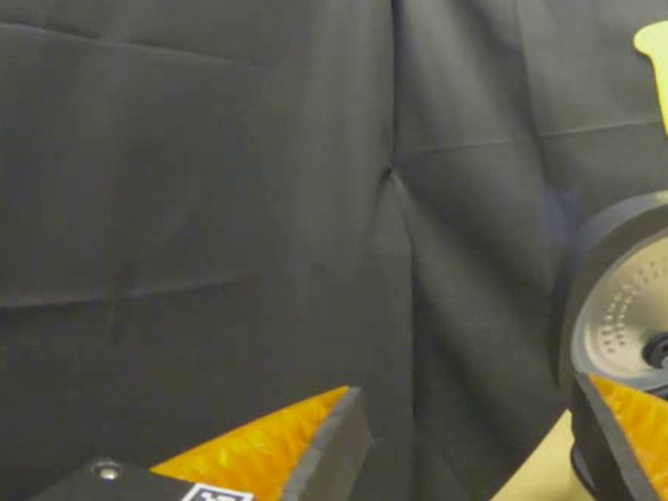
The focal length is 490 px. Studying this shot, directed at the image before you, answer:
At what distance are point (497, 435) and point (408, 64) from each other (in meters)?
0.967

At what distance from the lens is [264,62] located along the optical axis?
790 millimetres

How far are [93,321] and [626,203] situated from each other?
64.0cm

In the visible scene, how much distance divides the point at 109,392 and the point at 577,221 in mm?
829

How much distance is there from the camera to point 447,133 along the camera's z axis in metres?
0.925

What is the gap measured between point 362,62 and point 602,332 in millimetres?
806

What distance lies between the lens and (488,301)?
92.1cm

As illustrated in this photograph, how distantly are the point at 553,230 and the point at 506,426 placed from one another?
1.695 ft

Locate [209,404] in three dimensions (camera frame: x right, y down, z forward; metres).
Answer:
(-0.200, 0.272, 0.699)

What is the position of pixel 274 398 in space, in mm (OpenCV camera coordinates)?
(-109, 280, 773)

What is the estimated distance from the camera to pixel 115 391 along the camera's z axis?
608 mm

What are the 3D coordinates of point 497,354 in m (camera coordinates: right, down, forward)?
(0.317, 0.254, 0.937)

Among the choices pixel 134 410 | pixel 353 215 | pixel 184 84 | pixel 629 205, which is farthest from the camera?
pixel 353 215

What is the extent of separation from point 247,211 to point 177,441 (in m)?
0.427

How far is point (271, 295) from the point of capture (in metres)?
0.787

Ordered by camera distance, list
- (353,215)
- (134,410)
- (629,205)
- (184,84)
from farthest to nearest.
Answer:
(353,215) → (184,84) → (134,410) → (629,205)

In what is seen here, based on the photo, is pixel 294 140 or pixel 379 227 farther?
pixel 379 227

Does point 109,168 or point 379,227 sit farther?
point 379,227

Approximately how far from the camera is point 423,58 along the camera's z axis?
0.946 meters

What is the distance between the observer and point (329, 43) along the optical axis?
0.891 m

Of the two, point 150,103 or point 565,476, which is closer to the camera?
point 565,476

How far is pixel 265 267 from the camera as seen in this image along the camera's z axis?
786 millimetres

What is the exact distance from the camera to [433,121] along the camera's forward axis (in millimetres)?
939
